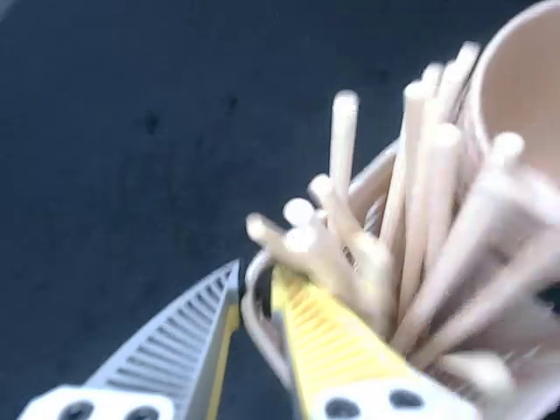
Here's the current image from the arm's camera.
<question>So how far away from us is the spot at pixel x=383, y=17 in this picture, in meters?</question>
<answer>0.288</answer>
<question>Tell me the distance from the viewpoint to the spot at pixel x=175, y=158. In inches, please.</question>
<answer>10.7</answer>
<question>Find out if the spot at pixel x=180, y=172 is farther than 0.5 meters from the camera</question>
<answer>No.</answer>
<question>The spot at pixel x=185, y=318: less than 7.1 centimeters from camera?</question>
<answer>No.</answer>
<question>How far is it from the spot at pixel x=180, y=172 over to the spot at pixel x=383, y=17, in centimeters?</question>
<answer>18.3</answer>
